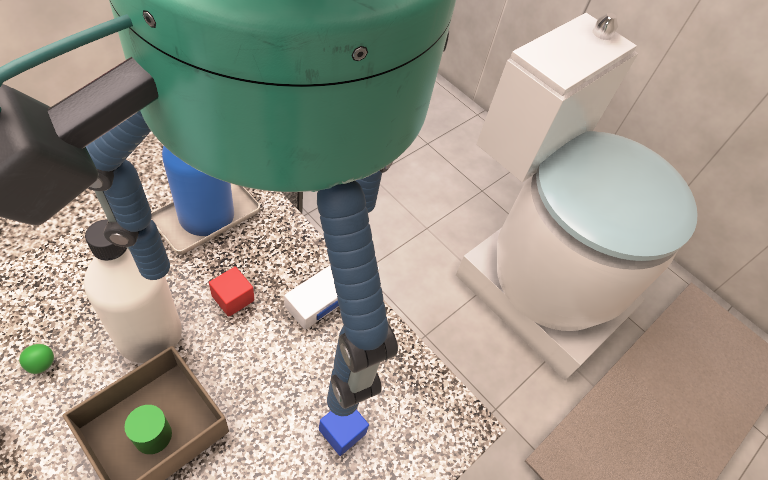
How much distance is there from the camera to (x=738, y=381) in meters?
1.825

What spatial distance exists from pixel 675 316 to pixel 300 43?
2092mm

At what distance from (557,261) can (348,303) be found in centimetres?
135.2

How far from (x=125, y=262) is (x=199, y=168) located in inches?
19.84

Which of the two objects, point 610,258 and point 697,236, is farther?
point 697,236

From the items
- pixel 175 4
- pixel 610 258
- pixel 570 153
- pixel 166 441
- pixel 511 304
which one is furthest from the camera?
pixel 511 304

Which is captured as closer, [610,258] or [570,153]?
[610,258]

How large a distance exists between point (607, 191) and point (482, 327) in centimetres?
61.4

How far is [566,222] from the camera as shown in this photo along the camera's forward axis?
4.567ft

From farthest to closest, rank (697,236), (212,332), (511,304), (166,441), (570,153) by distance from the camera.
(697,236)
(511,304)
(570,153)
(212,332)
(166,441)

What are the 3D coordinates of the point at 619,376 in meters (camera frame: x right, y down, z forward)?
(0.732, 0.424, 1.779)

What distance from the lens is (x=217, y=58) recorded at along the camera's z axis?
0.135 m

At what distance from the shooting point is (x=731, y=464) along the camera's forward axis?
5.516 ft

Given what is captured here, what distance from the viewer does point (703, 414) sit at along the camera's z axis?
5.717 feet

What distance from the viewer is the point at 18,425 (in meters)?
0.697

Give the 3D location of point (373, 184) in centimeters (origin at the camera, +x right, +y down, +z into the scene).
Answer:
(-0.6, -3.2, 32.8)

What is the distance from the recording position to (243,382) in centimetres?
76.4

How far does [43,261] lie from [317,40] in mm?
848

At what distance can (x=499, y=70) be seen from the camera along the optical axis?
2282 millimetres

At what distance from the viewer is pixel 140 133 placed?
21.7cm

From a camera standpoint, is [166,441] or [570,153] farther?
[570,153]

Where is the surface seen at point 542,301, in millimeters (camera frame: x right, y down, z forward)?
(444, 172, 1601)

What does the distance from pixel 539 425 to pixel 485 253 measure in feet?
1.792
